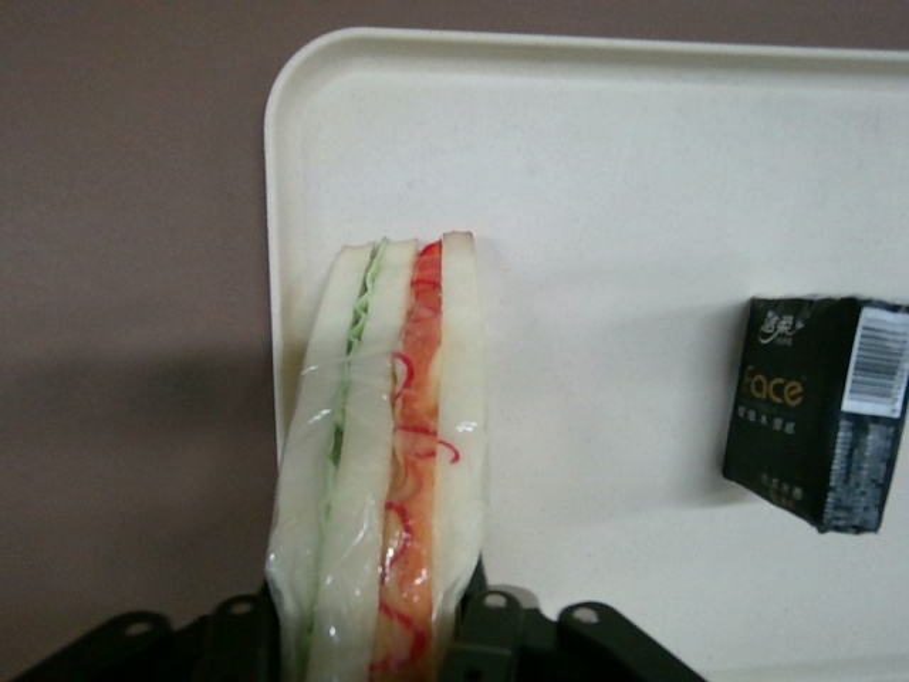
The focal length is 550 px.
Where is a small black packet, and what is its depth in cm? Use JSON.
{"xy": [817, 411], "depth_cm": 17.3}
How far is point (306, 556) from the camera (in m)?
0.11
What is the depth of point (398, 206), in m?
0.20
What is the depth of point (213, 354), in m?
0.20
